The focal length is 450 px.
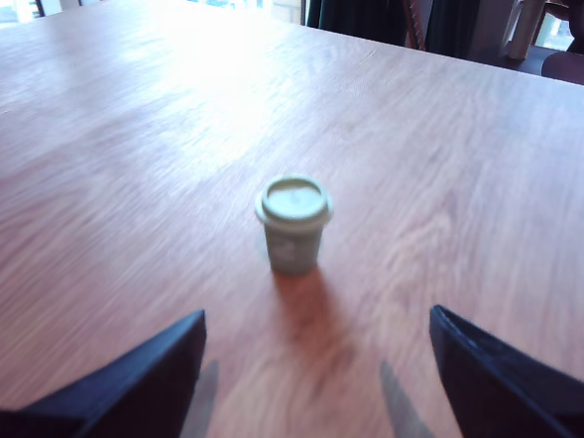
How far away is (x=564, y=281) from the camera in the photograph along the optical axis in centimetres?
22.8

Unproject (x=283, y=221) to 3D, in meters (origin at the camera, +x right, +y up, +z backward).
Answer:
(-0.004, -0.001, -0.200)

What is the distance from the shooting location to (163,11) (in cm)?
59.2

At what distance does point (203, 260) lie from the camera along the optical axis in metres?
0.235

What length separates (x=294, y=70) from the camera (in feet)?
1.439

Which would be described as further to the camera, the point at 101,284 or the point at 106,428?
the point at 101,284

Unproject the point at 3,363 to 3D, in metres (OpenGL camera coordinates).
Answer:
(-0.118, -0.059, -0.186)

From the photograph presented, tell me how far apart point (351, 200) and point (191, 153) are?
119 mm

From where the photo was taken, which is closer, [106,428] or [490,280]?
[106,428]

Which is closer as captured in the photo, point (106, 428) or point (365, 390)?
point (106, 428)

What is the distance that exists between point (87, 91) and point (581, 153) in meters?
0.395

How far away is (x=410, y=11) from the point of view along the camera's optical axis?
1.150 metres

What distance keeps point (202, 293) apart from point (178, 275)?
1.8 cm

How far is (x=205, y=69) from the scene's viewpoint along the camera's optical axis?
1.429ft

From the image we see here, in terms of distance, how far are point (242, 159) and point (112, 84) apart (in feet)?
0.566

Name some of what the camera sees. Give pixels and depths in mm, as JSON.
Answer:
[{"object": "mint-green coffee capsule", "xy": [294, 224], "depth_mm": 200}, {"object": "table", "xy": [126, 130], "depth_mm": 339}]

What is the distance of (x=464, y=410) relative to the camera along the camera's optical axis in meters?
0.109

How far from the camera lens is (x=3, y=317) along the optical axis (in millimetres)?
204
